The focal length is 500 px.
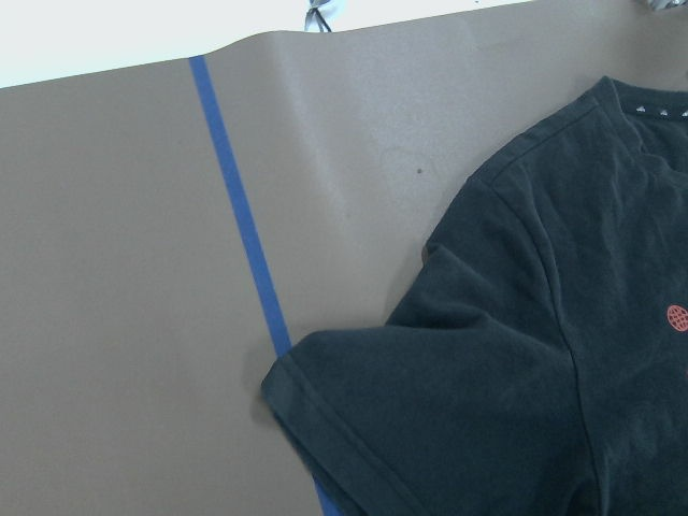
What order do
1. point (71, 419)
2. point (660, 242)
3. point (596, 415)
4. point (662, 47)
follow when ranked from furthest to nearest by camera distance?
point (662, 47) → point (660, 242) → point (596, 415) → point (71, 419)

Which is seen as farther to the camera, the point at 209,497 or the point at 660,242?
the point at 660,242

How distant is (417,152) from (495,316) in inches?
4.77

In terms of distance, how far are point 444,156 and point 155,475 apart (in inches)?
10.23

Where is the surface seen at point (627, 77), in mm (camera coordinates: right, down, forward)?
(223, -144, 392)

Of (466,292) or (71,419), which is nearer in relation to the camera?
(71,419)

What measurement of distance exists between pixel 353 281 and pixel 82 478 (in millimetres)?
176

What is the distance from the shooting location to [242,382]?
0.28 metres

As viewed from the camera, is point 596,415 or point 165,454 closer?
point 165,454

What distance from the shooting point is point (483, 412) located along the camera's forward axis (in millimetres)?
287

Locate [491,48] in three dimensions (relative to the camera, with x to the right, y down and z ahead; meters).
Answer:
(0.111, -0.160, 0.376)

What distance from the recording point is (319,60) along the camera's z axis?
34.5cm

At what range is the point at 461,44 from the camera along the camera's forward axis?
0.37 m

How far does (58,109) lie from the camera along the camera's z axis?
0.30 m

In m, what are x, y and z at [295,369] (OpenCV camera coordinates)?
(-0.027, 0.059, 0.273)

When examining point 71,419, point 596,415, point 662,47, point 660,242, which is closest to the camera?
point 71,419

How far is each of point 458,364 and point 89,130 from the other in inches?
10.23

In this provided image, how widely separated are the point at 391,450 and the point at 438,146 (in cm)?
19.9

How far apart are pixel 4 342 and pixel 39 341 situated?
0.055ft

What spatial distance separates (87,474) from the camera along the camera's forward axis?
0.818 feet

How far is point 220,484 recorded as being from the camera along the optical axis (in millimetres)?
259

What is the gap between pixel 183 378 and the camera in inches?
10.67

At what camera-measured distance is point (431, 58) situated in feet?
1.19
